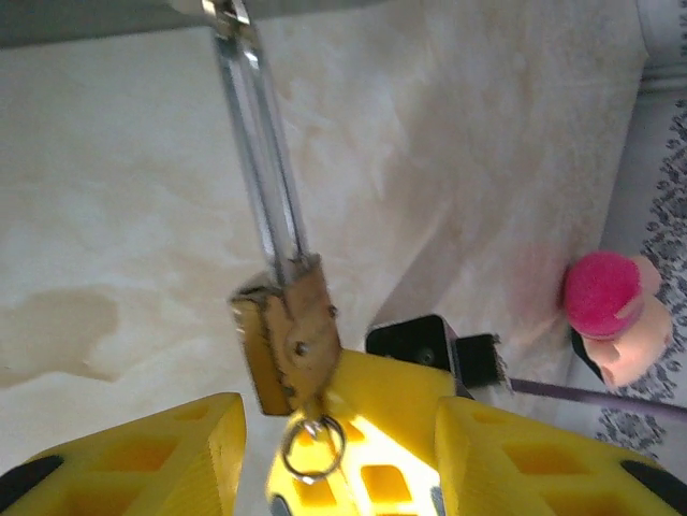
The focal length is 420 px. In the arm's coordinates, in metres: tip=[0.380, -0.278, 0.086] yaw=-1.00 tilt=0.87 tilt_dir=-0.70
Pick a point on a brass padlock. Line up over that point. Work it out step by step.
Brass padlock: pixel (292, 346)
Going straight down, the gripper lands at: (325, 408)
Offset right in the image ≈ -0.008 m
Offset up in the image ≈ 0.017 m
Image right, in the arm's axes = (cos(yaw), sin(yaw)) = (cos(-1.00), sin(-1.00)) = (0.540, -0.841)
Image up, in the arm's axes = (-sin(yaw), cos(yaw)) = (0.841, 0.540)
Move = offset right * image right + offset up * image up = -0.008 * (0.540, -0.841) + 0.017 * (0.841, 0.540) = (0.010, 0.016) m
New position = tip + move = (0.380, -0.278) + (0.010, 0.016) = (0.390, -0.262) m
Distance to move = sqrt(0.010^2 + 0.016^2) = 0.019 m
Lined up already (within 0.02 m)? 0.019 < 0.02, so yes
